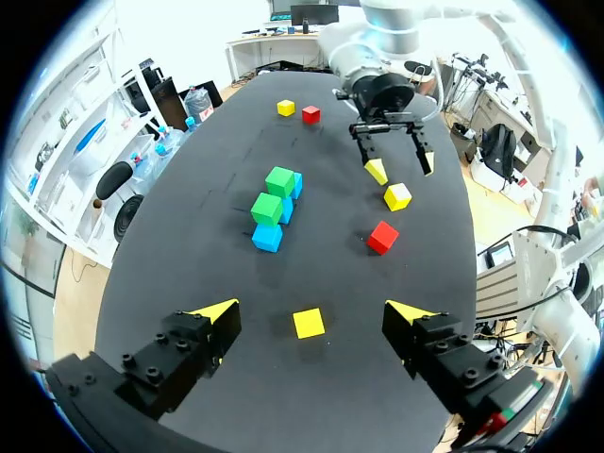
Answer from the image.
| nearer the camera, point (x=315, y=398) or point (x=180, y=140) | Point (x=315, y=398) |
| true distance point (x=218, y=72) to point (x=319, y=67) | 149 centimetres |
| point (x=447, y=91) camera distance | 159 centimetres |
